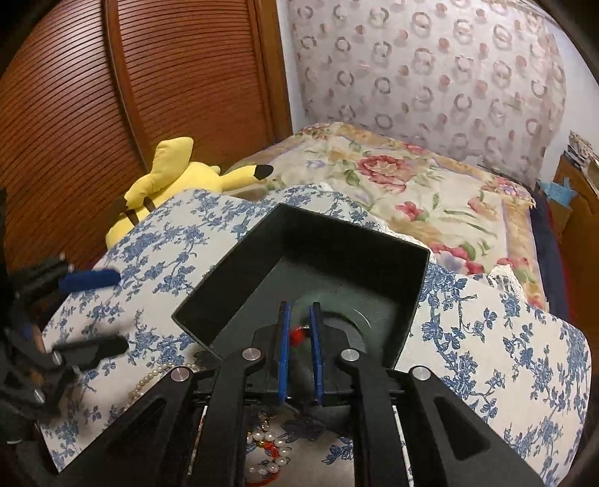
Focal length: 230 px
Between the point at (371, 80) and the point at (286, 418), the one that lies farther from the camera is the point at (371, 80).
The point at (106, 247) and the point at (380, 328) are 92.6cm apart.
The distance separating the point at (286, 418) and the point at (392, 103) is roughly 198.7cm.
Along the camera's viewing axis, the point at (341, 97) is 163.1cm out.
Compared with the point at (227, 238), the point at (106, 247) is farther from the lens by 38.7cm.
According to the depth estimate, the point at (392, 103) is 143.2cm from the camera.
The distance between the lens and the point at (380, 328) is 16.6cm.
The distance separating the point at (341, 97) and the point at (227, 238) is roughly 194.7cm.
